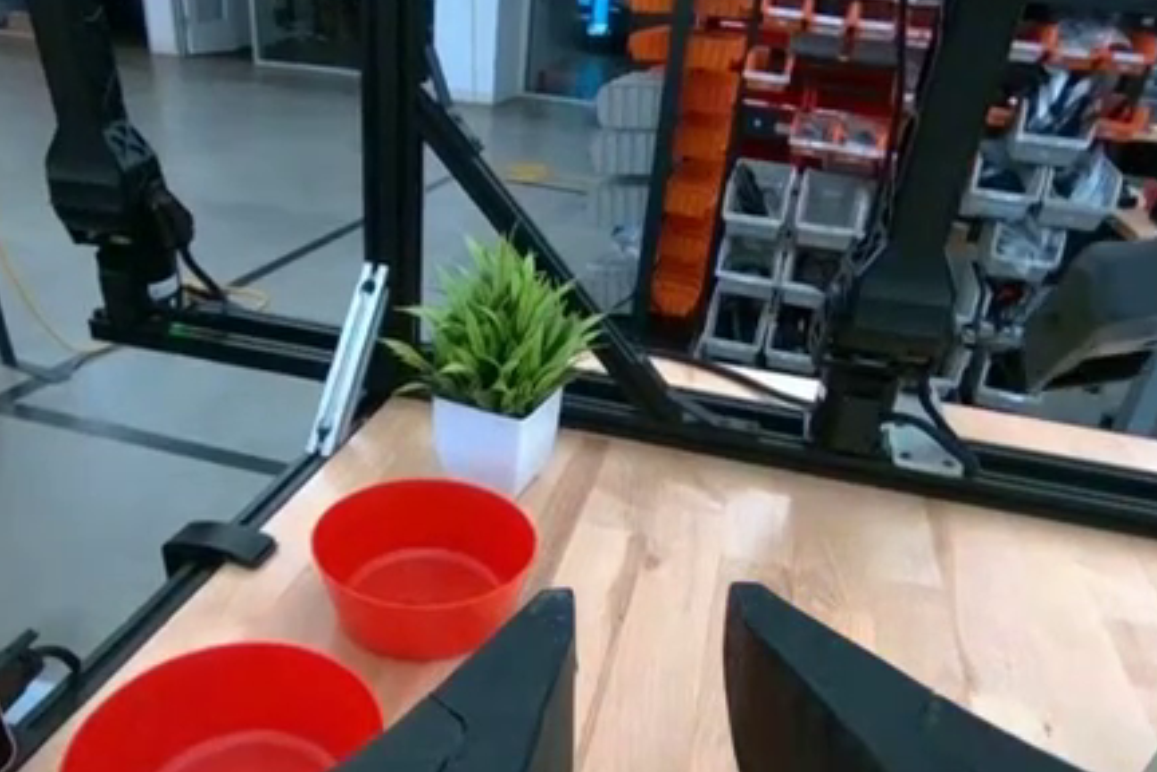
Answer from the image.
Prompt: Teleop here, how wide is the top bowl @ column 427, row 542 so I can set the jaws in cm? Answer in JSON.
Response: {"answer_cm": 11.3}

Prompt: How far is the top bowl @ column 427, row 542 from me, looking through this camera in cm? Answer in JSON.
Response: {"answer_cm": 52.0}

